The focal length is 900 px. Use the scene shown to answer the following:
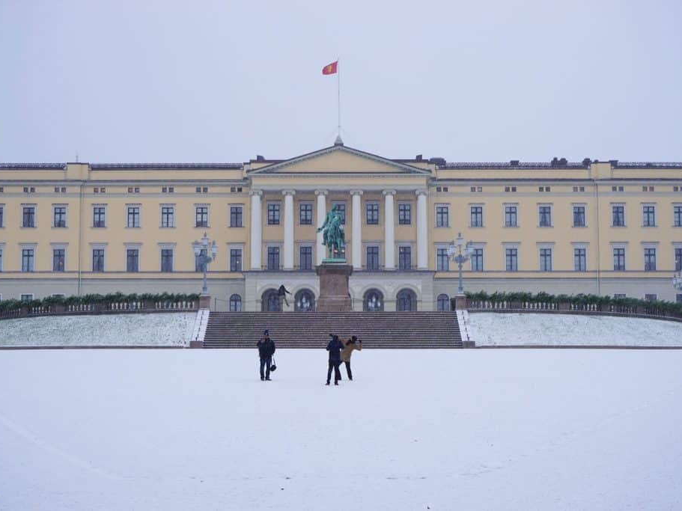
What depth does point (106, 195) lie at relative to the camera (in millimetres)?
69510

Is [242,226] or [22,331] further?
[242,226]

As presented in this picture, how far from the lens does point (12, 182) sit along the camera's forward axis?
227 ft

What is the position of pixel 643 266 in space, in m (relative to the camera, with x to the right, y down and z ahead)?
(23.20, 0.86, 68.94)

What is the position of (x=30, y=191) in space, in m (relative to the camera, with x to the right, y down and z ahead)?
(-23.98, -4.97, 69.24)

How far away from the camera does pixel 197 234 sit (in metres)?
69.0

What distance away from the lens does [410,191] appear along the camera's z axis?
220 ft

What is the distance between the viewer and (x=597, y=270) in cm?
6875

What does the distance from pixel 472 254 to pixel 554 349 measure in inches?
1078

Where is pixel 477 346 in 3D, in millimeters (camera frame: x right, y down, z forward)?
(6434, 4278, 42425)

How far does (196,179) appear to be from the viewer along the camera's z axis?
69155 mm

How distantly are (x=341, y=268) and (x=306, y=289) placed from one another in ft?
53.6

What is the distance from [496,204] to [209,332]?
32.2 meters

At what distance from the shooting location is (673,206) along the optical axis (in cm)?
6926

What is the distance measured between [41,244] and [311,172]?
21.7 metres

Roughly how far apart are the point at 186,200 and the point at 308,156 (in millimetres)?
10562

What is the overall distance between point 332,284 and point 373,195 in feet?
64.2

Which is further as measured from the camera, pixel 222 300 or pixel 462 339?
pixel 222 300

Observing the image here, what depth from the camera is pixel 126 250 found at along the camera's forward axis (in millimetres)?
69264

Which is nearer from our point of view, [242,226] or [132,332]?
[132,332]

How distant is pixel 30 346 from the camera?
42488mm
